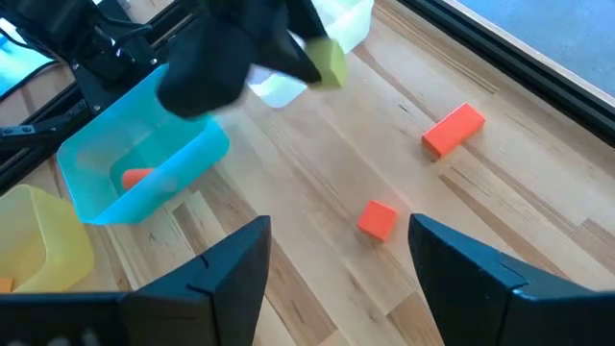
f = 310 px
If this picture were rotated 90 degrees counterclockwise, which of the orange bar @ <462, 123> or the red-orange cube @ <377, 221> would be further left?
The orange bar
Suppose you tipped the photo onto its side so its top edge faced right. Which of the orange bar or the red-orange cube @ <377, 221> would sit nearer the left edge?
The red-orange cube
In the camera's view, which way, left or right, should the orange bar be pushed to move it toward the gripper?
Left
